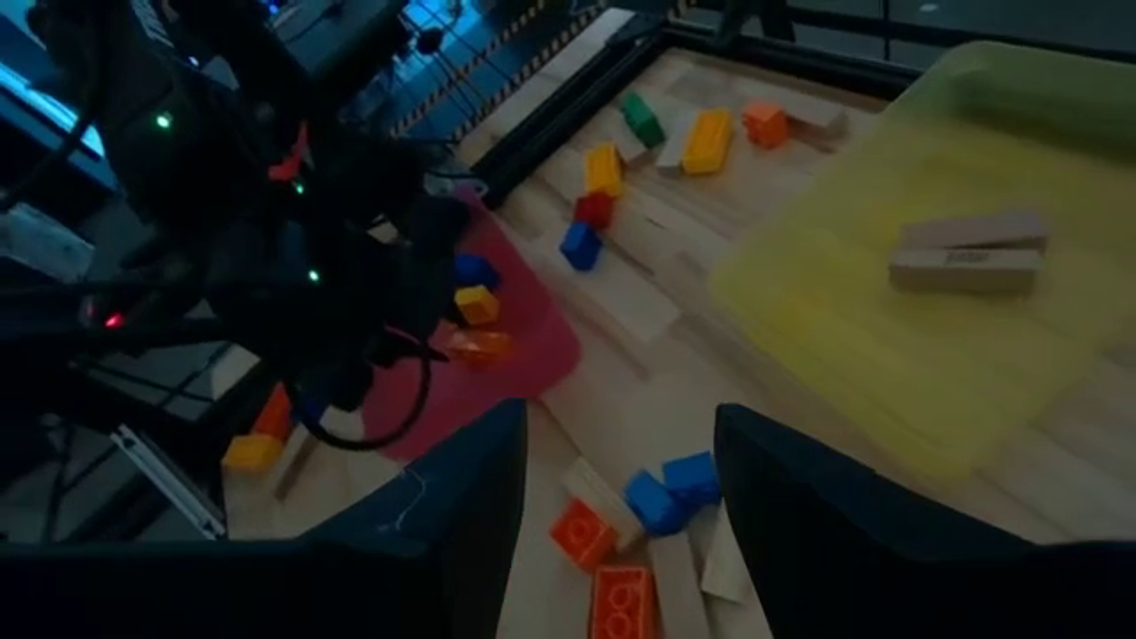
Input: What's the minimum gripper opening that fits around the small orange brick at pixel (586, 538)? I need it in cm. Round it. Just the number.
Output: 4
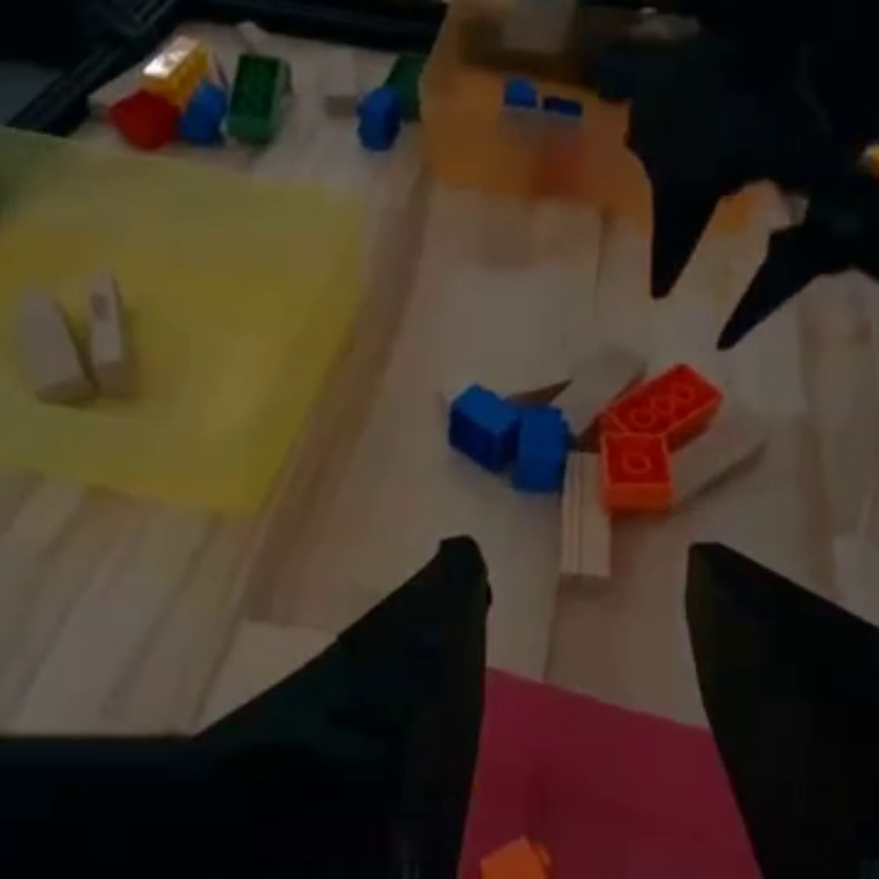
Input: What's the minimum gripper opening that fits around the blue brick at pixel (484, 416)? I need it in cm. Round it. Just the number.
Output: 4
